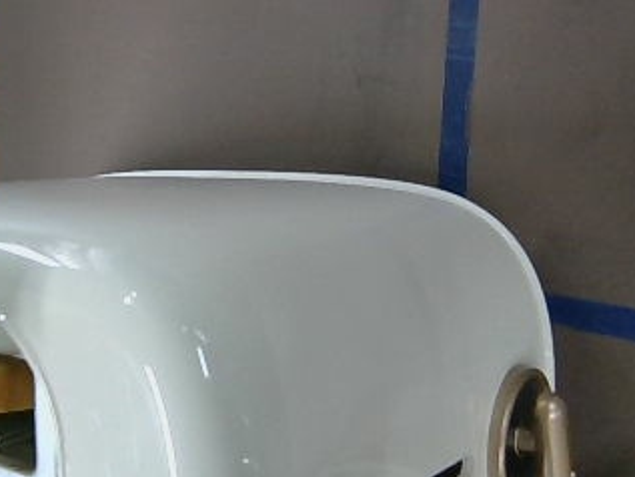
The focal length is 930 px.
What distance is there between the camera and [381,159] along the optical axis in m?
0.323

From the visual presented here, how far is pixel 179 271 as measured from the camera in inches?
7.23

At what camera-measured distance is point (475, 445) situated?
0.237 meters

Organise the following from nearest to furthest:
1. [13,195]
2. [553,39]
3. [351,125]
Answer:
1. [13,195]
2. [553,39]
3. [351,125]

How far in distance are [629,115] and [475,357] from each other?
91mm

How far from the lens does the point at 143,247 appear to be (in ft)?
0.612

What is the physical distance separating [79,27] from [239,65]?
8.8 centimetres

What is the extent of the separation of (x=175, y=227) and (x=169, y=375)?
38 mm

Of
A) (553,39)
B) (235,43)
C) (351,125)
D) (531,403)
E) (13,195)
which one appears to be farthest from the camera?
(235,43)

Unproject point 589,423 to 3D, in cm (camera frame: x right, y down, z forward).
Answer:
(8.5, 5.8, 29.9)

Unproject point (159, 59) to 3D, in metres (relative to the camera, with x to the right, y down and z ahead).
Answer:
(-0.064, -0.072, 0.371)

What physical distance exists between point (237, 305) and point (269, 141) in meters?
0.171

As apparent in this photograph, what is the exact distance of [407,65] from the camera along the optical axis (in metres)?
0.312

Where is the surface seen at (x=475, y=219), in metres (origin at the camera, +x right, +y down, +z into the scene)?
(0.047, -0.006, 0.279)

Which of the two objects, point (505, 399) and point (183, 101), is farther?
point (183, 101)

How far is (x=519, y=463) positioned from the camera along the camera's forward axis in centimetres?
25.6

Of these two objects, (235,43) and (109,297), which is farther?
(235,43)

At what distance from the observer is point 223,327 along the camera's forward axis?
179 mm

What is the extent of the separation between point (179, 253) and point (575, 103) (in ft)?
0.492

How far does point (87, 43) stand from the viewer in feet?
1.283

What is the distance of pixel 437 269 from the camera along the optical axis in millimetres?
240

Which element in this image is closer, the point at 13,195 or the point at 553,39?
the point at 13,195

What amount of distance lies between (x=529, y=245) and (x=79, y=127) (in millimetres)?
206
